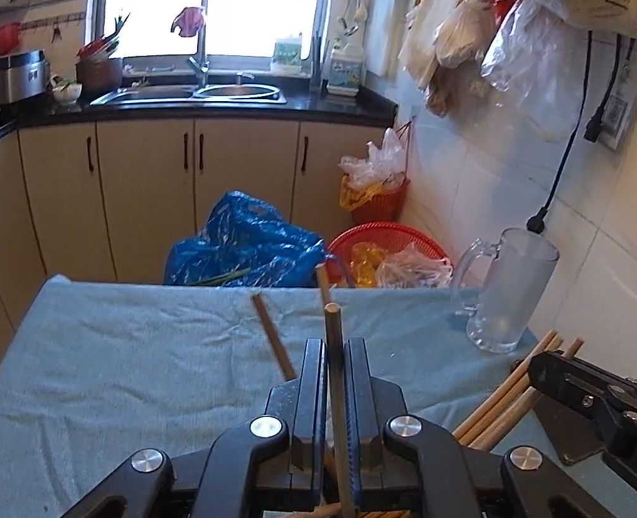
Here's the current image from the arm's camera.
Input: Quick one: depth of the spot at 376,488?
Output: 0.06 m from the camera.
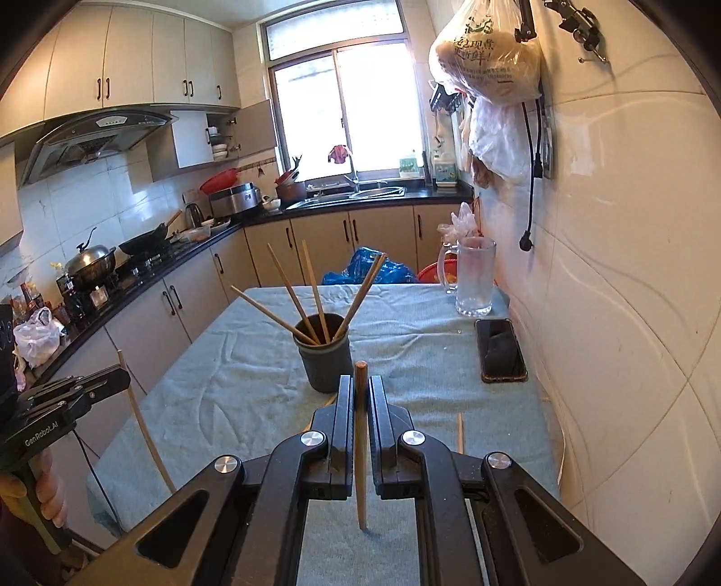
Input: Quick one: depth of the spot at 506,244?
Output: 0.84 m from the camera.
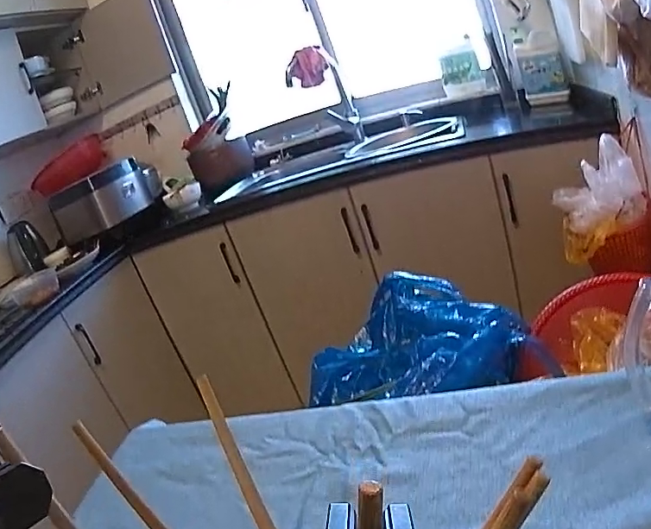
Input: Quick one: depth of the spot at 34,72?
Output: 1.63 m from the camera.
